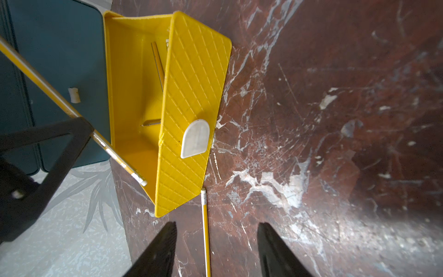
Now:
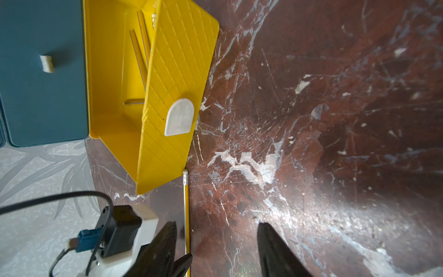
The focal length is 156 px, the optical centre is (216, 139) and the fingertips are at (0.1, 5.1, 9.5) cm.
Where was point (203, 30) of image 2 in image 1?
[216, 50]
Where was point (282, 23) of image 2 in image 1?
[299, 35]
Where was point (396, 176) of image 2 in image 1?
out of view
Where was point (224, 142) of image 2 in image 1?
[242, 161]
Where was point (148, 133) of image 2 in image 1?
[165, 157]
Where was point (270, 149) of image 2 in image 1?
[294, 170]
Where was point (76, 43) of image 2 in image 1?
[99, 74]
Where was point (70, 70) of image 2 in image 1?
[94, 99]
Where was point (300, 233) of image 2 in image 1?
[337, 267]
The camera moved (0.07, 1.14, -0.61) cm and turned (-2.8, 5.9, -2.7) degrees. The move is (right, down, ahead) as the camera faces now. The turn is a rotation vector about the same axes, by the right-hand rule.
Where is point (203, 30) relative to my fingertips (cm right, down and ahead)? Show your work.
Match in image 1: (216, 50)
Lens distortion: small
Corrected for the turn = (216, 50) rotated by (2.8, -5.9, 2.7) degrees = (204, 39)
Disparity in y = 39 - 30 = 9 px, too small to triangulate
Estimated depth ≈ 14.7 cm
Right of the camera ≈ -1.2 cm
Down from the camera ≈ -9.6 cm
Offset = (right, down, depth) - fingertips = (-1.2, -9.6, 14.7) - (0.1, 5.1, 9.5) = (-1.3, -14.7, 5.2) cm
Between the fingers? no
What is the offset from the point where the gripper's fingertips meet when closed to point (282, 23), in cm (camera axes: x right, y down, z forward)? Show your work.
Match in image 1: (299, 35)
Lens distortion: small, but non-square pixels can throw off triangulation
Estimated depth ≈ 12.5 cm
Right of the camera ≈ 5.3 cm
Down from the camera ≈ -8.7 cm
Offset = (right, down, depth) - fingertips = (5.3, -8.7, 12.5) - (0.1, 5.1, 9.5) = (5.2, -13.8, 3.0) cm
Between the fingers? no
